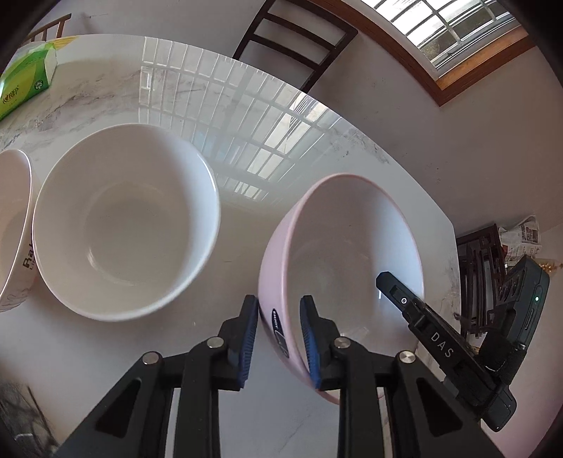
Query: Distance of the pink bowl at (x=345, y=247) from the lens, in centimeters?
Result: 17.1 cm from the camera.
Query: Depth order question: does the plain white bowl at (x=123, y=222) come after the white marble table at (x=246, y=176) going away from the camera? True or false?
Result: false
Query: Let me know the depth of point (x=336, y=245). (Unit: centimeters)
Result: 17.0 cm, roughly.
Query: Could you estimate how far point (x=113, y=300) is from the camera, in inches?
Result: Point (x=113, y=300) sits about 4.1 in away.
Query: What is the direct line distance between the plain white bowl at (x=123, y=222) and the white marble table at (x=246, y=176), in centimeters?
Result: ~11.9 cm
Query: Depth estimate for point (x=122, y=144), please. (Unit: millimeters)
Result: Around 98 mm.
